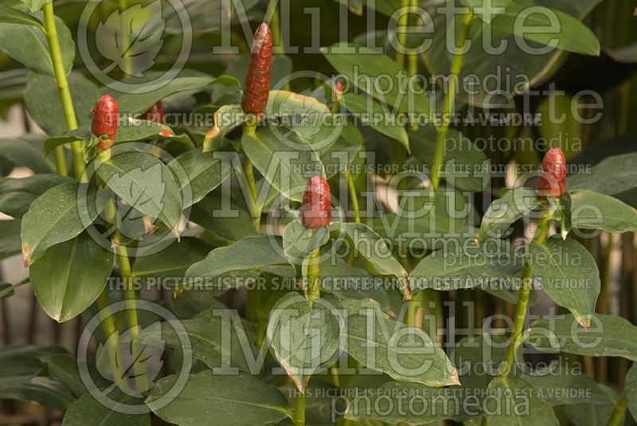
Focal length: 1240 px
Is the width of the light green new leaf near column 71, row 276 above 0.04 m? yep
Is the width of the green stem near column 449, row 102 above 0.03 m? nope
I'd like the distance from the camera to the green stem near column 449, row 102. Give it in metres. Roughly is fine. About 1.6 m.
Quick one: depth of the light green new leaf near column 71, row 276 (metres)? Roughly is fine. It's about 1.4 m away.
